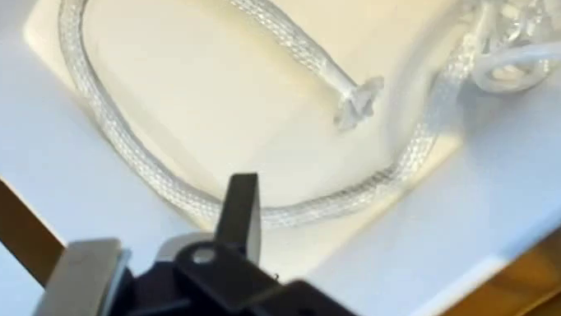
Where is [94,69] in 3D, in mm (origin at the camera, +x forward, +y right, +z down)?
(425, -128, -62)

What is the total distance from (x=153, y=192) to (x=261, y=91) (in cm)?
11.1

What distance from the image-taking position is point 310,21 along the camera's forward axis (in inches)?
14.04

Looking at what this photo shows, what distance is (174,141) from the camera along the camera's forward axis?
0.41 metres

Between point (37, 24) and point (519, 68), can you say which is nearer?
point (519, 68)

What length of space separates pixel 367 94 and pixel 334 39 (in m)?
0.04

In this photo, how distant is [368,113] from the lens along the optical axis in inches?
14.05

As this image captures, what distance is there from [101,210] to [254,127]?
0.11 meters

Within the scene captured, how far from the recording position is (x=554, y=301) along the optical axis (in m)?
0.35

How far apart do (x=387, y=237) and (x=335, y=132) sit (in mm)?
77

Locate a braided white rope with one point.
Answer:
(252, 2)

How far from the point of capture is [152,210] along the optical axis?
0.42 metres

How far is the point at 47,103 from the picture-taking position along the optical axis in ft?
1.35

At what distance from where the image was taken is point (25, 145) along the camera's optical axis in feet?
1.25

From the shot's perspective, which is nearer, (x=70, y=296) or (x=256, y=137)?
(x=70, y=296)

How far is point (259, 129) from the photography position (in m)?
0.39

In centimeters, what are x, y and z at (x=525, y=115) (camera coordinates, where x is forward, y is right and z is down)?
(29.2, 12.1, -2.1)

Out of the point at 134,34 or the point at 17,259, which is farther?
the point at 134,34
